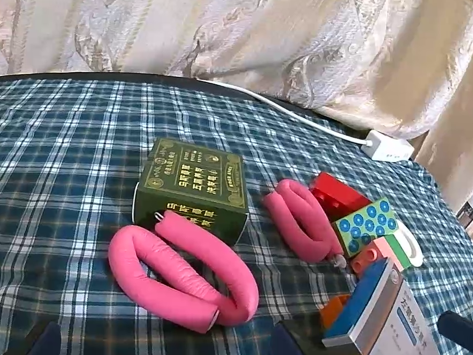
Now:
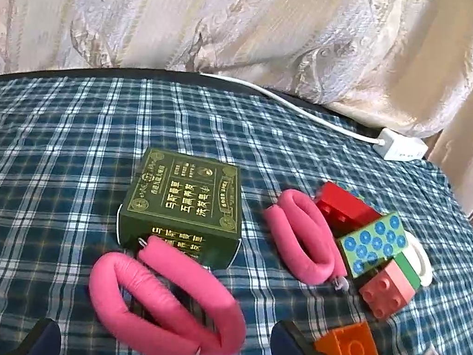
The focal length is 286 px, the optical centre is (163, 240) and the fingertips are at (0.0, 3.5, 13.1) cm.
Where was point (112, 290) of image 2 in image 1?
[131, 258]
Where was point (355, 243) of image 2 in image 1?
[349, 225]
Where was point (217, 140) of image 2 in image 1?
[216, 137]
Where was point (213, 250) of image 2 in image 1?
[222, 227]
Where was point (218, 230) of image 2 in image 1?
[227, 205]
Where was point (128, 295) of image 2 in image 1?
[145, 267]
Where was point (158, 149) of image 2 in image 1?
[166, 139]
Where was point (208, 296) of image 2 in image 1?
[223, 264]
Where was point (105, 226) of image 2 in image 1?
[118, 208]
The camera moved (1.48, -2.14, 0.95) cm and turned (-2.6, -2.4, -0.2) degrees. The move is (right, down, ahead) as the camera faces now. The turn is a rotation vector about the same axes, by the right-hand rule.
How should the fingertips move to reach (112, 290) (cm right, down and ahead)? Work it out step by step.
Match in image 1: (131, 258)
Lens distortion: small
Corrected for the turn = (131, 258) rotated by (2.6, 2.4, 0.2) degrees = (143, 245)
Shift in y = 245 - 290 = -45 px
Pixels from centre = 245 - 240 = 5 px
Depth = (focal length * move down - pixels from centre * move ahead) / shift = (286 * (-2.14) - 5 * 0.95) / (-45) = (-612.04 - 4.75) / (-45) = -616.79 / (-45) = 13.7 cm
Right of the camera = (x - centre x) * depth / focal length = (112 - 163) * 13.7 / 286 = -2.4 cm
Down from the camera = (y - centre y) * depth / focal length = (290 - 240) * 13.7 / 286 = 2.4 cm
Offset = (right, down, depth) - fingertips = (-2.4, 2.4, 13.7) - (0.0, 3.5, 13.1) = (-2.4, -1.1, 0.6) cm
Would closing now pinch that exact spot? maybe
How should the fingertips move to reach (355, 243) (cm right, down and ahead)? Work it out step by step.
Match in image 1: (349, 225)
Lens distortion: too large to triangulate
Depth by eye ~ 16.8 cm
Right of the camera ~ 13.5 cm
Down from the camera ~ 0.2 cm
Offset = (right, down, depth) - fingertips = (13.5, 0.2, 16.8) - (0.0, 3.5, 13.1) = (13.5, -3.3, 3.7) cm
Would closing now pinch that exact spot? no
